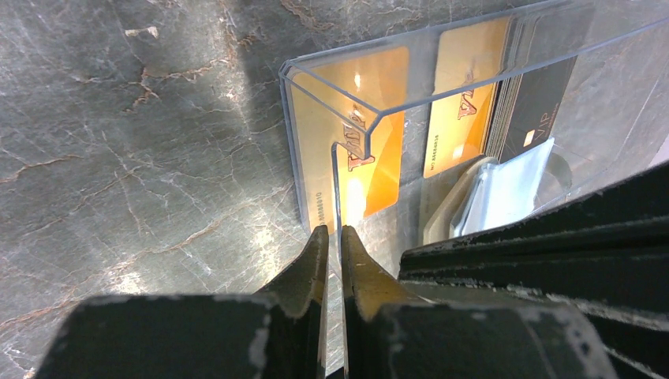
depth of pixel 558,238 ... 3 in
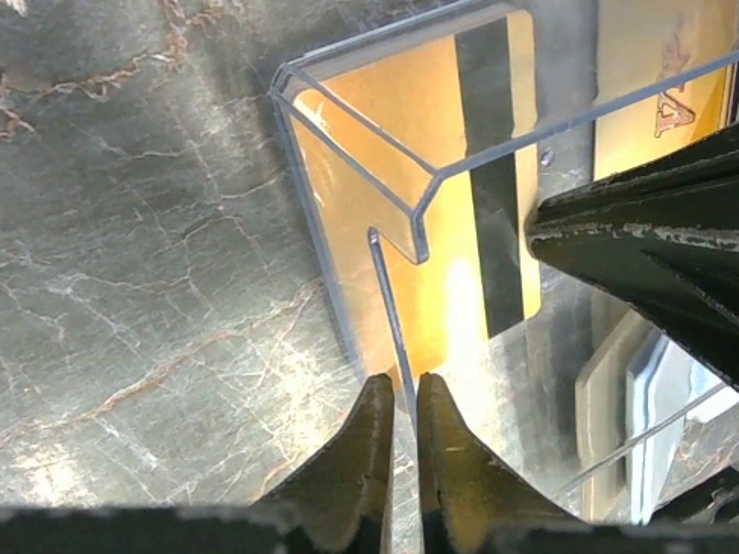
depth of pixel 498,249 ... 7 in
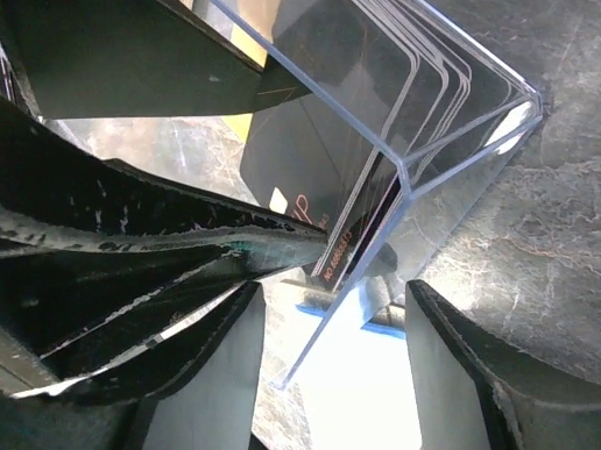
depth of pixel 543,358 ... 6 in
